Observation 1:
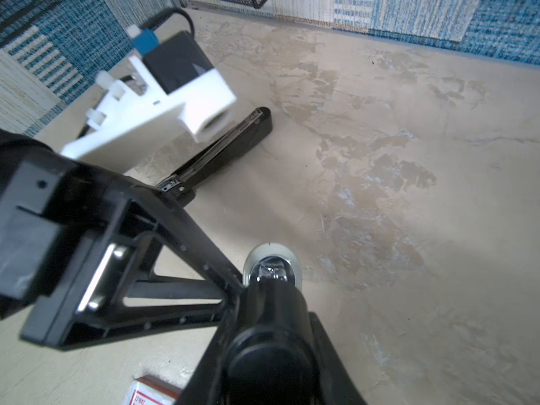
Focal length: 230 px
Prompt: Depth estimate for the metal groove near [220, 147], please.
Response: 11.1 in

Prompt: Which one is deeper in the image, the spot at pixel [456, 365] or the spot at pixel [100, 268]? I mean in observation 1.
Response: The spot at pixel [456, 365]

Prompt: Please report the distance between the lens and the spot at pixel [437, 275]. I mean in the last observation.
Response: 7.8 in

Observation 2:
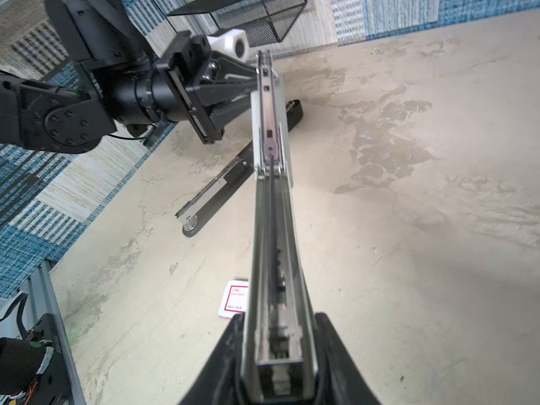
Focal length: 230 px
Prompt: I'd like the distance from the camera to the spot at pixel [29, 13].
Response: 19.5 in

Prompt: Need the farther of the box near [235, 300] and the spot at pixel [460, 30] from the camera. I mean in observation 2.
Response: The spot at pixel [460, 30]

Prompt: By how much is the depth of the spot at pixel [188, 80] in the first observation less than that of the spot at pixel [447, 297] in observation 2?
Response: 2.5 in

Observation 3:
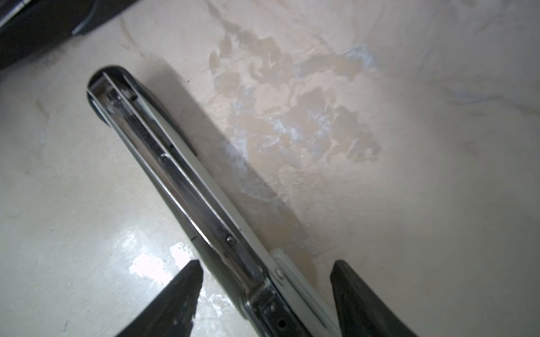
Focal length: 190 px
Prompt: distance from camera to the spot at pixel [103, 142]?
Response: 5.1 in

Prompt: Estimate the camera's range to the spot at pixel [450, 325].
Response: 4.2 in

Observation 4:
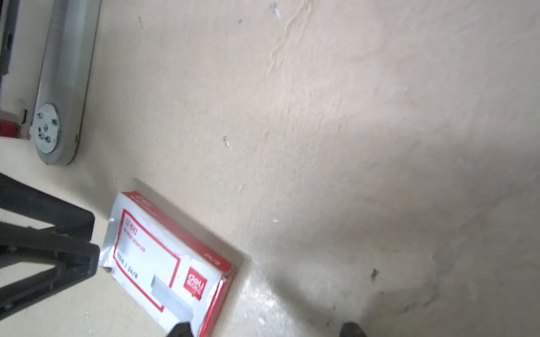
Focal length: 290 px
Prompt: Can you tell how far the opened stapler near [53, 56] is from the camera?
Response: 6.7 in

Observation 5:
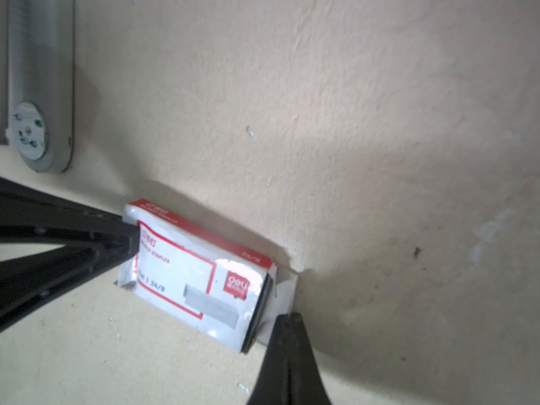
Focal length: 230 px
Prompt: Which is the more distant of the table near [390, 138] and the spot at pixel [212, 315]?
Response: The spot at pixel [212, 315]

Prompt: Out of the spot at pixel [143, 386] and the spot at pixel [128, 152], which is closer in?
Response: The spot at pixel [128, 152]

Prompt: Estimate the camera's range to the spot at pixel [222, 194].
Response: 4.1 in

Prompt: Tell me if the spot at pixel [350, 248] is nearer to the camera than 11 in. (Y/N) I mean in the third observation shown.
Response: Y

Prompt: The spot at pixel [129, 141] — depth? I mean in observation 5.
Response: 4.7 in

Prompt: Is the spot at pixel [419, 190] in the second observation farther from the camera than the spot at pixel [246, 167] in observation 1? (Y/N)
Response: N

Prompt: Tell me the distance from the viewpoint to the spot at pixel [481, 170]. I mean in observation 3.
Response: 4.5 in

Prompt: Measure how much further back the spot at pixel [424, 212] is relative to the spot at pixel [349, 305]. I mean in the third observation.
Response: 1.5 in

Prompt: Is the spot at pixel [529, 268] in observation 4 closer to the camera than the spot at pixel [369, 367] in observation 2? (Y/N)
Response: Y

